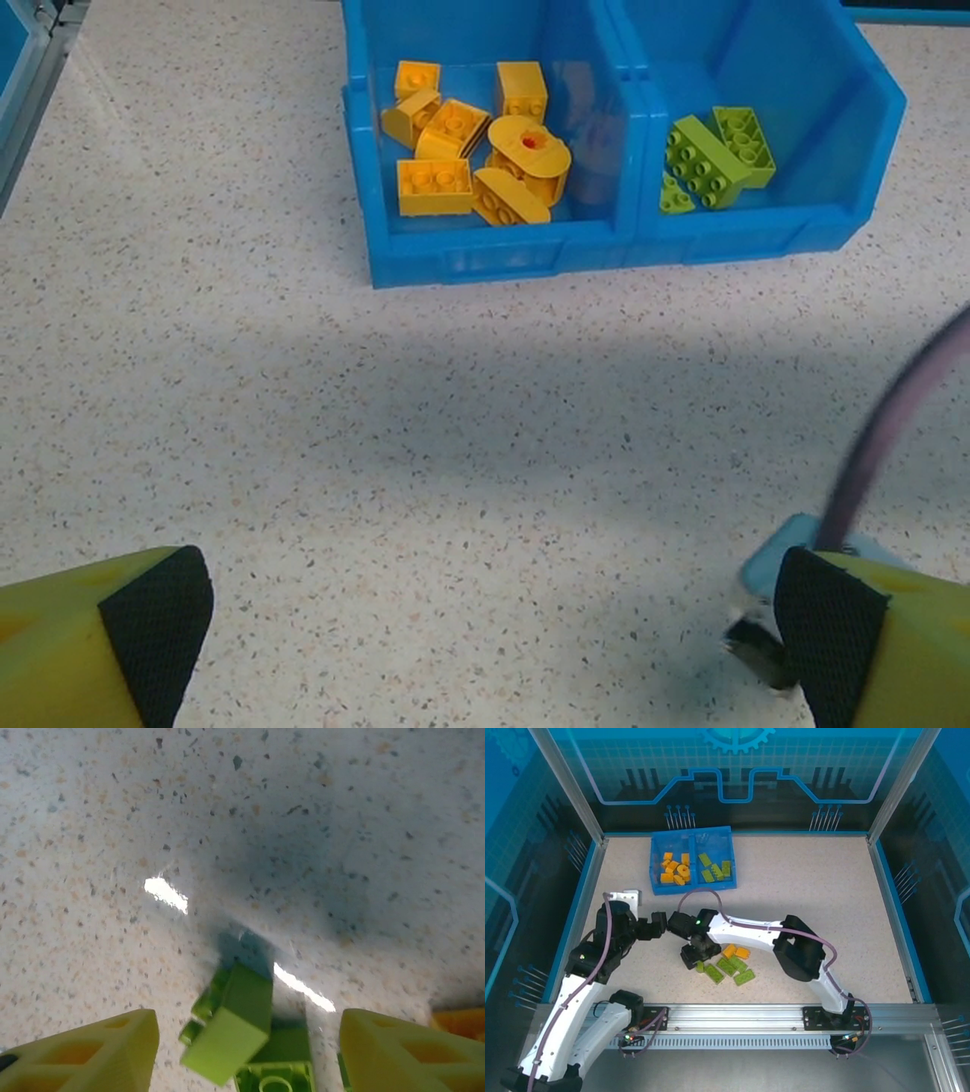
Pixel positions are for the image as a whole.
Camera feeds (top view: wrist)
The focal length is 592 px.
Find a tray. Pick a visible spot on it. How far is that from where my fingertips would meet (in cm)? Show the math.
Where the fingertips would meet: pixel (492, 579), depth ≈ 9.3 cm
Tray: pixel (502, 251), depth ≈ 33.7 cm
Forward = object depth - fingertip depth = 33.7 - 9.3 = 24.4 cm
Right of the fingertips ≈ 0.9 cm
Down from the fingertips ≈ -9.8 cm
Straight-line distance = √(forward² + right² + down²) = √(24.4² + 0.9² + (-9.8)²) = 26.3 cm
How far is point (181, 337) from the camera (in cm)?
35.3
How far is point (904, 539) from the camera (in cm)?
32.7
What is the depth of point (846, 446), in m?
0.350
